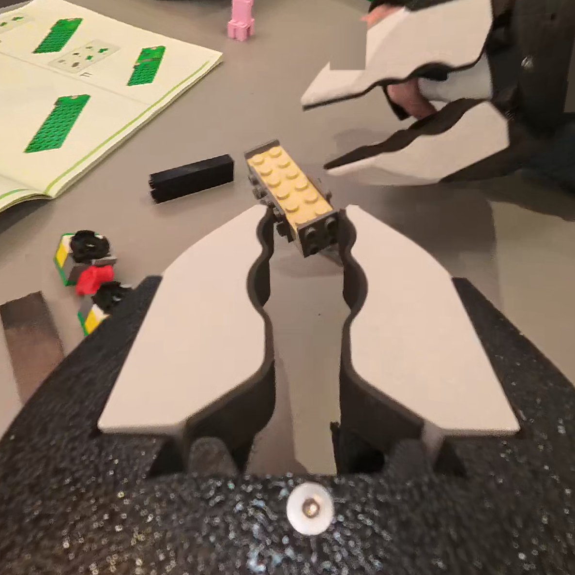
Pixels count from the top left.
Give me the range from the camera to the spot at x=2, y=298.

approx. 18.0 cm

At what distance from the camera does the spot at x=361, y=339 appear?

approx. 8.0 cm

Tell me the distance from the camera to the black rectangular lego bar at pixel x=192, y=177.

approx. 22.1 cm

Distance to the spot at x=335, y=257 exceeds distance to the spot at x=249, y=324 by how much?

approx. 13.4 cm

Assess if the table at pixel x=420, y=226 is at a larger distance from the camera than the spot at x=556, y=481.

yes

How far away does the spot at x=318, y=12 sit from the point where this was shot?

approx. 41.1 cm

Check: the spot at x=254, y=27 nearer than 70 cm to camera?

yes

